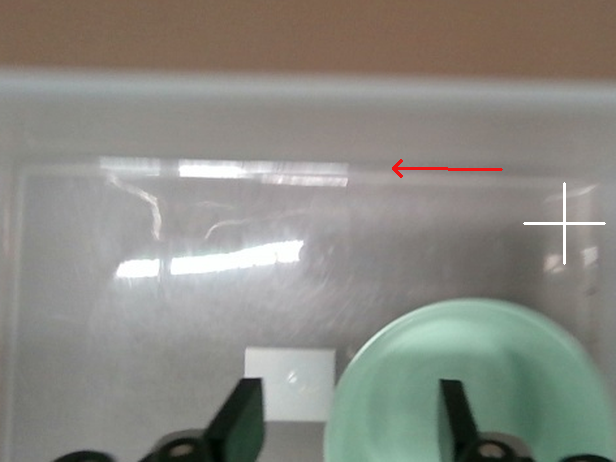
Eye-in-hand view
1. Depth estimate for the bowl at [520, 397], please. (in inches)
9.9 inches
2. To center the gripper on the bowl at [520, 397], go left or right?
right
